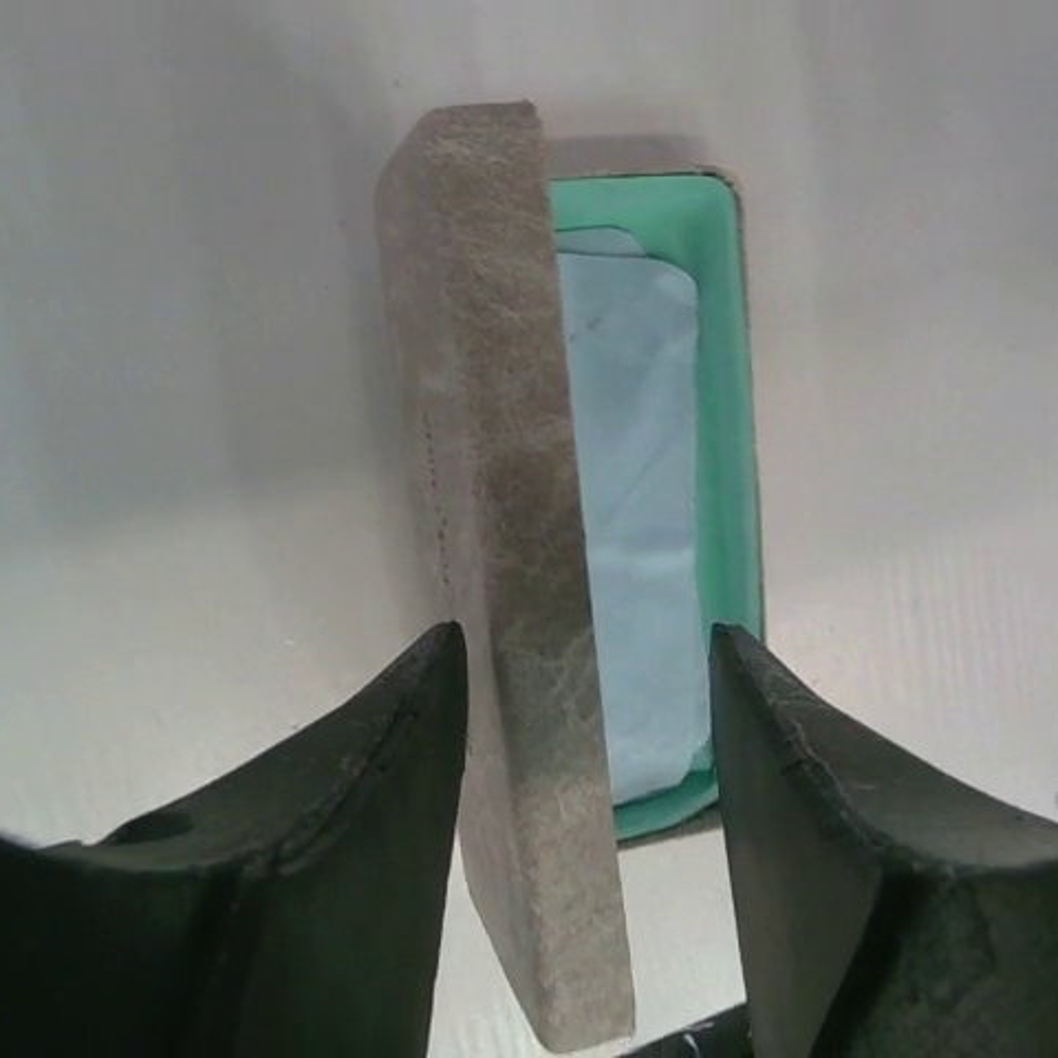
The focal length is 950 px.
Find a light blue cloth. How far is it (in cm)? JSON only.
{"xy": [629, 296], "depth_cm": 23.0}
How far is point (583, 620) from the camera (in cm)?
15.7
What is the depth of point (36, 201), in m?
0.19
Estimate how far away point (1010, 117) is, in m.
0.25
